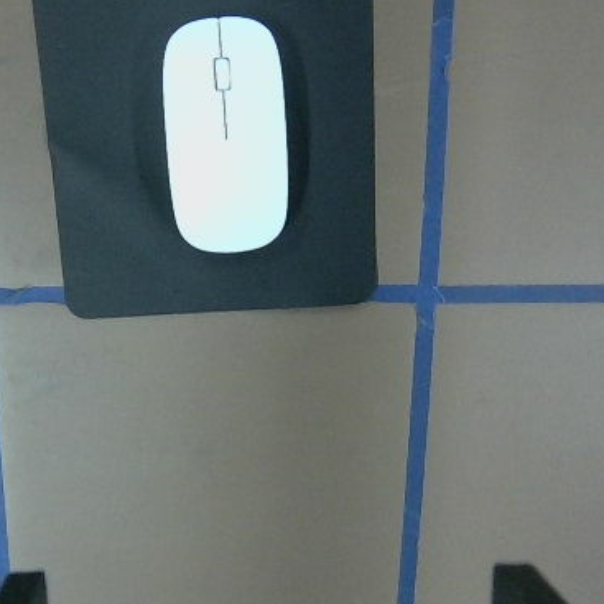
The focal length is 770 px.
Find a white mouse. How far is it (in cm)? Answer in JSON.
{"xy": [223, 73], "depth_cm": 36.2}
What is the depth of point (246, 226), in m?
0.382
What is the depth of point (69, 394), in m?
0.425
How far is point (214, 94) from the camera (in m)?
0.363
